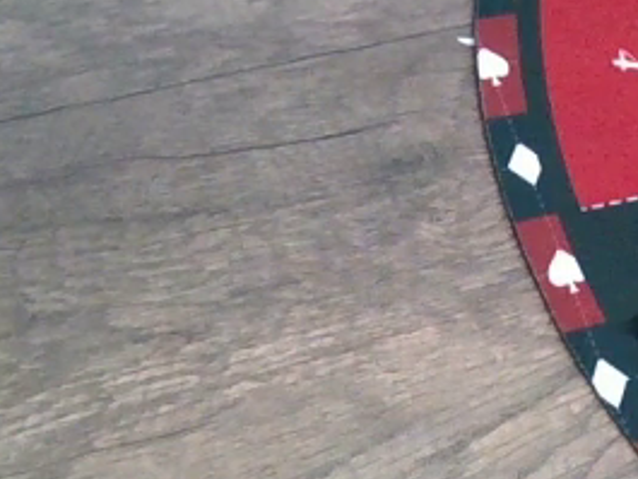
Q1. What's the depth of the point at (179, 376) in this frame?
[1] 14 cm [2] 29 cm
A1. 2

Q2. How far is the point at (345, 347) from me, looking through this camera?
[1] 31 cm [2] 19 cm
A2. 1

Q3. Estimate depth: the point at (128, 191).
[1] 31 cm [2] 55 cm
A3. 1

